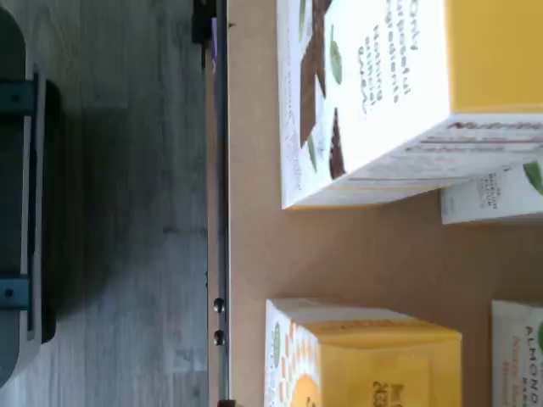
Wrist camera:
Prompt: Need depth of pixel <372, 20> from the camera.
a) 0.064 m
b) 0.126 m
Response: b) 0.126 m

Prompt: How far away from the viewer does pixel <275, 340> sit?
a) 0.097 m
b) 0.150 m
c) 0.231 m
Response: c) 0.231 m

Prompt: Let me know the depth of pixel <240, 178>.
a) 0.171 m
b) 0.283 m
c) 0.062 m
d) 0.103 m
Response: b) 0.283 m

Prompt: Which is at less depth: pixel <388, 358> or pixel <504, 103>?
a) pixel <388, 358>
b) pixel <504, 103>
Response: b) pixel <504, 103>

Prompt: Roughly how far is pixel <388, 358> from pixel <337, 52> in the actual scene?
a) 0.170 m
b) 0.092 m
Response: b) 0.092 m

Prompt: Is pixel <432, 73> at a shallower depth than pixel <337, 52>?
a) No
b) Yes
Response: b) Yes

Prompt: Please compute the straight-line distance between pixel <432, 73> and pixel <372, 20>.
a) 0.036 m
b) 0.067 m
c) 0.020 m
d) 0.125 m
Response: a) 0.036 m

